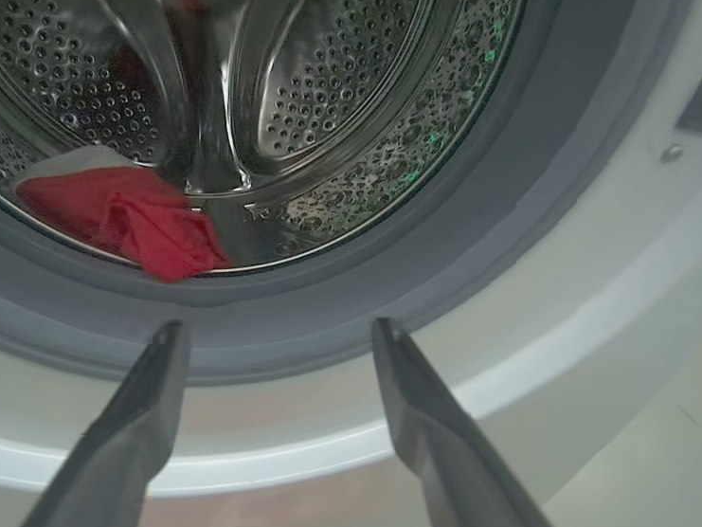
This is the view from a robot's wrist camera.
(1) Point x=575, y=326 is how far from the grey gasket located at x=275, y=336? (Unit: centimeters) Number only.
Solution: 15.0
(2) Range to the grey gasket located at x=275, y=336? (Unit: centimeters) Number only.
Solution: 21.6
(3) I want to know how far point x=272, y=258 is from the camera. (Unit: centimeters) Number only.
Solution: 26.4
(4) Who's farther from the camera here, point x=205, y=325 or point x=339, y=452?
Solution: point x=339, y=452
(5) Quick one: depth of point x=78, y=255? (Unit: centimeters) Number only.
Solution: 21.6
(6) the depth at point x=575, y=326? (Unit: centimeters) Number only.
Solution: 25.4
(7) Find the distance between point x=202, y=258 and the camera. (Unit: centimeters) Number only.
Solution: 24.8
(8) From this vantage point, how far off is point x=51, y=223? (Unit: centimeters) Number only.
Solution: 23.2
